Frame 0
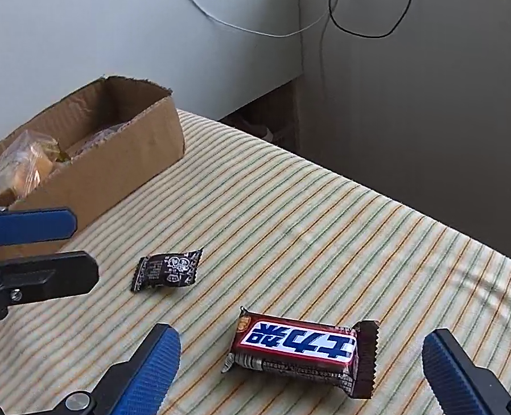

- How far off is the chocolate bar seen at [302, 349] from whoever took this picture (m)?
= 0.153
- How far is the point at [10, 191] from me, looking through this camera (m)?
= 0.225
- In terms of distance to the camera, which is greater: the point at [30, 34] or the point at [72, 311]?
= point at [30, 34]
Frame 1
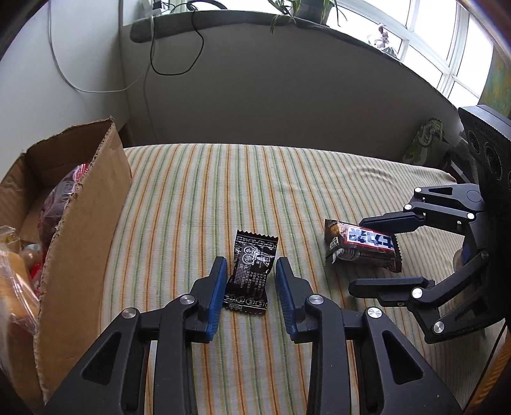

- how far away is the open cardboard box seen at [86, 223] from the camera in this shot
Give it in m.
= 0.083
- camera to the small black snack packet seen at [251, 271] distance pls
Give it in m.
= 0.114
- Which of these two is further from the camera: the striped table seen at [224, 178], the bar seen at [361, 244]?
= striped table
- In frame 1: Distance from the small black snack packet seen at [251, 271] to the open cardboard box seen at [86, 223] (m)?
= 0.103
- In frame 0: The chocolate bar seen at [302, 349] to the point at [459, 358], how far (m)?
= 0.085
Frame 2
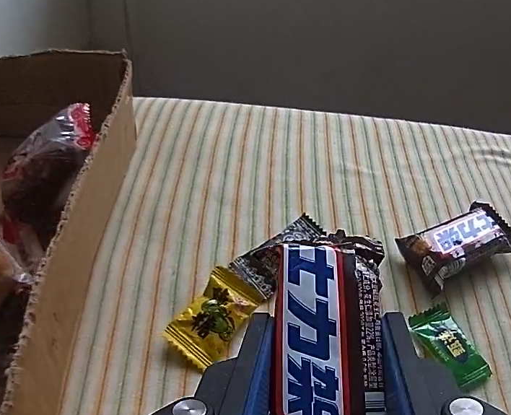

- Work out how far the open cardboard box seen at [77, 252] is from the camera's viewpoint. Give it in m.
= 0.184
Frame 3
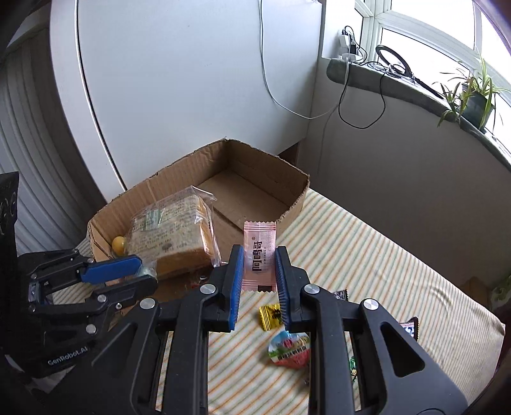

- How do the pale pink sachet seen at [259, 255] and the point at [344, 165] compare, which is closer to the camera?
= pale pink sachet seen at [259, 255]
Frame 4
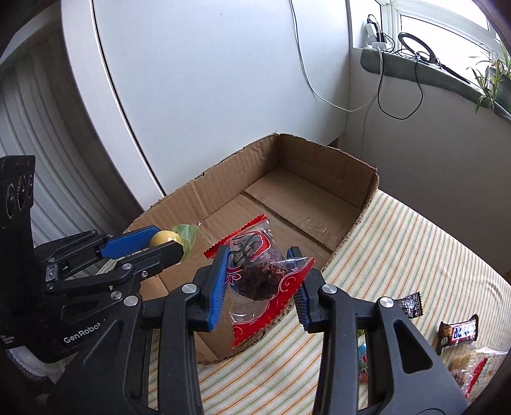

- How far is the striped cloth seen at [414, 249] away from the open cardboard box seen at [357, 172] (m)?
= 0.124
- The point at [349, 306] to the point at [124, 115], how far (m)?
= 0.268
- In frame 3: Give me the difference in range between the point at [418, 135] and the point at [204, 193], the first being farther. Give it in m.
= 0.176
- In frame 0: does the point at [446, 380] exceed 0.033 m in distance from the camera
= yes
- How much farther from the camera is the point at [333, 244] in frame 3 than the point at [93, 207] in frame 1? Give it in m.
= 0.154
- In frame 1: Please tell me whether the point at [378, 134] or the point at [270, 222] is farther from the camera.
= point at [378, 134]
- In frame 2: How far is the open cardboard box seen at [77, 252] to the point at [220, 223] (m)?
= 0.087
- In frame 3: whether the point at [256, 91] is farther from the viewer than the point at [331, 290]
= yes
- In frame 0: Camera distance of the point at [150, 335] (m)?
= 0.103
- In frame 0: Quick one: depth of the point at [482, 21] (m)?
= 0.387
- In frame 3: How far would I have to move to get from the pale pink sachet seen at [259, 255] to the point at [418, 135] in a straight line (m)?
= 0.578
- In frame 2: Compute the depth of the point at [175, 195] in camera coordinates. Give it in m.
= 0.259
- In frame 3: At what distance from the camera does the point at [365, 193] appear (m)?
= 0.623
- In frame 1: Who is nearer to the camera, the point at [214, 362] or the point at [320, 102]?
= point at [214, 362]
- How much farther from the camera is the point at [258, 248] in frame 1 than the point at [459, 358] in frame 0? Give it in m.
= 0.041
